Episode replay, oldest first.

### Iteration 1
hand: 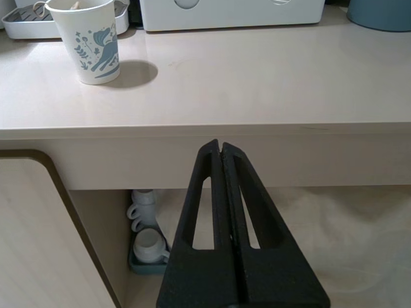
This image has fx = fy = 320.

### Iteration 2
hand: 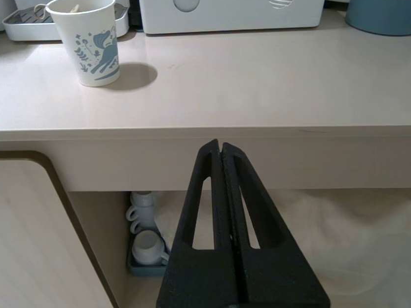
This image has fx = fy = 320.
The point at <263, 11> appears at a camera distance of 20 in.
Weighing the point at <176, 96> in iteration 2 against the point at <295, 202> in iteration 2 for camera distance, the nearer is the point at <176, 96> in iteration 2.
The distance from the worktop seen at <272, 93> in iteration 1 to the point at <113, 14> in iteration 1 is 8 in.
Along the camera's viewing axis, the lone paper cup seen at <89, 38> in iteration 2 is 14 in out.
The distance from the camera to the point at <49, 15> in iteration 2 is 20 in.
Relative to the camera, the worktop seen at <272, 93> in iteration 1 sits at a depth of 15 in.
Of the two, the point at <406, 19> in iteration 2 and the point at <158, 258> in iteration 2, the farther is the point at <158, 258> in iteration 2.
